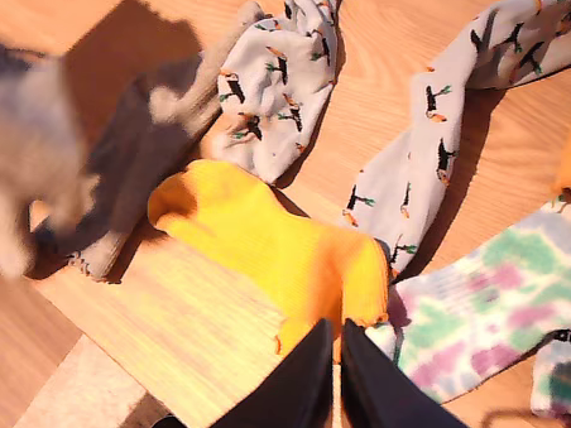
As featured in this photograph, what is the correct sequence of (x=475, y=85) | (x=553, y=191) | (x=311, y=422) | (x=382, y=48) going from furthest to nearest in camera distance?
(x=382, y=48), (x=475, y=85), (x=553, y=191), (x=311, y=422)

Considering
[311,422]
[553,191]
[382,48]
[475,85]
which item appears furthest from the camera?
[382,48]

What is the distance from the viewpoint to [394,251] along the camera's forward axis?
352mm

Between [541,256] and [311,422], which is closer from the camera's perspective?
[311,422]

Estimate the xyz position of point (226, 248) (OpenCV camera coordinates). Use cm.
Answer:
(-3.9, 2.3, 38.5)

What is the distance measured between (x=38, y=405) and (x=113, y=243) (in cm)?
98.6

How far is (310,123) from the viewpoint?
1.364ft

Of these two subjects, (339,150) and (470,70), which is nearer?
(470,70)

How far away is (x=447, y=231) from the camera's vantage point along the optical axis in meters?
0.37

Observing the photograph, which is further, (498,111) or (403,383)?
(498,111)

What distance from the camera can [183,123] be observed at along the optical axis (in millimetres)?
440

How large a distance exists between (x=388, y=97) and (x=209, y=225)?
6.28 inches

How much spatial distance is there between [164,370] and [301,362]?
0.31 metres

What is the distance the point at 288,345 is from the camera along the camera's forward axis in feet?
1.19

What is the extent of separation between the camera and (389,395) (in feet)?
0.30

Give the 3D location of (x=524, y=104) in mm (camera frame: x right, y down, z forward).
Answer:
(166, -76, 387)

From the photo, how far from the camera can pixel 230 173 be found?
398 millimetres

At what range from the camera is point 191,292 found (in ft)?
1.34

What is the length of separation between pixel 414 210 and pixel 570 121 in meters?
0.13

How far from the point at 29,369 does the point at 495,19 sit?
1248 millimetres

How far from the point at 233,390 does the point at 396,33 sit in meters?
0.28

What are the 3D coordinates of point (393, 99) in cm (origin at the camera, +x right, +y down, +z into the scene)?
(7.9, -8.4, 41.5)

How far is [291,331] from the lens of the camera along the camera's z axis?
1.191 ft
